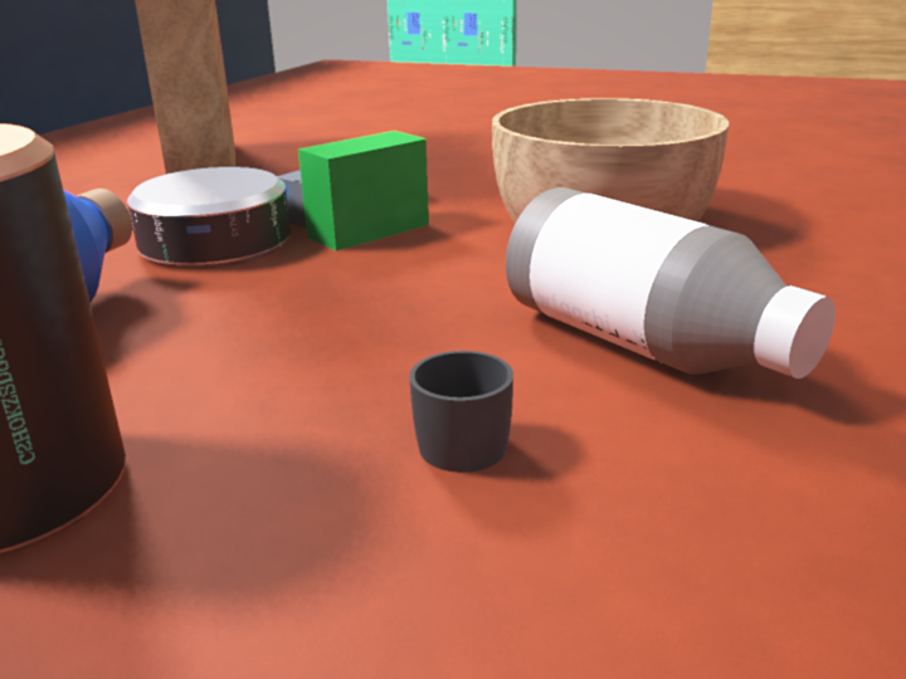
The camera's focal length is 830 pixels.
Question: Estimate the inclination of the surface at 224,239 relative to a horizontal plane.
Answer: about 90 degrees

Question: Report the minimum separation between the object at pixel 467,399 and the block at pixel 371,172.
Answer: about 19.2 centimetres

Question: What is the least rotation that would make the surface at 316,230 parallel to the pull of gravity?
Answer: about 0 degrees

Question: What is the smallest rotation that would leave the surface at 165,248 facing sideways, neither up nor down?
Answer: about 0 degrees

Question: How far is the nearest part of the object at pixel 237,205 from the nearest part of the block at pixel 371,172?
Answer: about 0.9 centimetres

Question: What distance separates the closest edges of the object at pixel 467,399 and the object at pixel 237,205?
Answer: about 19.5 centimetres

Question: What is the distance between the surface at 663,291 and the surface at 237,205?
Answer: about 23.6 centimetres

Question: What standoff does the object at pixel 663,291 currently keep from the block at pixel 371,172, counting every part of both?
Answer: about 13.2 centimetres

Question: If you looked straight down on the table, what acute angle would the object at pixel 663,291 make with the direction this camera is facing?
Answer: about 40 degrees

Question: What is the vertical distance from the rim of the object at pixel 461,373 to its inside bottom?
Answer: about 2.2 centimetres

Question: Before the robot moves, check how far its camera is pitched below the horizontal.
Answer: about 26 degrees

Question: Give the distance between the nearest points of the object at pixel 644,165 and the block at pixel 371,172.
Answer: about 3.9 centimetres

